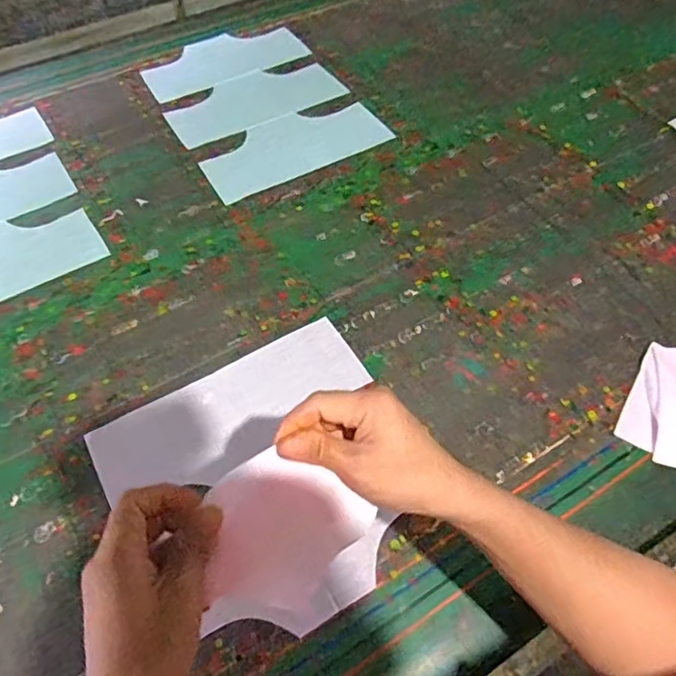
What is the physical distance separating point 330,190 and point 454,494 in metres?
0.596

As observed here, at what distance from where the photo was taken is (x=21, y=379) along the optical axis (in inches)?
26.71

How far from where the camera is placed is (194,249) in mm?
791

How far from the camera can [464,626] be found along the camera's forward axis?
1.721 ft

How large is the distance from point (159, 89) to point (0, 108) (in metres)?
0.276

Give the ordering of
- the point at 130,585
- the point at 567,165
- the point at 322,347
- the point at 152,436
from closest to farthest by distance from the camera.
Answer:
1. the point at 130,585
2. the point at 152,436
3. the point at 322,347
4. the point at 567,165

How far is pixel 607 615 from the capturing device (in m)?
0.364

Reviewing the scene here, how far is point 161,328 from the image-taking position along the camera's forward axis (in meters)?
0.716

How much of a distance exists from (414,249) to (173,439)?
0.408m

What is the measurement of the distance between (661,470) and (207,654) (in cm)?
49.6

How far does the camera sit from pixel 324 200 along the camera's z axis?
2.760 feet

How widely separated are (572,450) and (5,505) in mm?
610

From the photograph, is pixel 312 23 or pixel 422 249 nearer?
pixel 422 249

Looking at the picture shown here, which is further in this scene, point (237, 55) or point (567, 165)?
point (237, 55)

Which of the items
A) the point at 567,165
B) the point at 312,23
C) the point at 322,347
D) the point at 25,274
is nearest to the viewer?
the point at 322,347

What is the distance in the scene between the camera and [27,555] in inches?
22.01

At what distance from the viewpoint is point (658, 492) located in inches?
23.24

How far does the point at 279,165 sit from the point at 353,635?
27.04 inches

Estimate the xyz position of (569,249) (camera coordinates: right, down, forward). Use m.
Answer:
(0.319, -0.121, 0.772)

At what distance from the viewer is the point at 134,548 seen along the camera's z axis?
1.034ft

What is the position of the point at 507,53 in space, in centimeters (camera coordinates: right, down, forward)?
(32.3, -54.4, 106.8)

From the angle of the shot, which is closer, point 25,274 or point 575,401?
point 575,401

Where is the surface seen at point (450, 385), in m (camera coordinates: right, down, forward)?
(0.132, 0.056, 0.662)
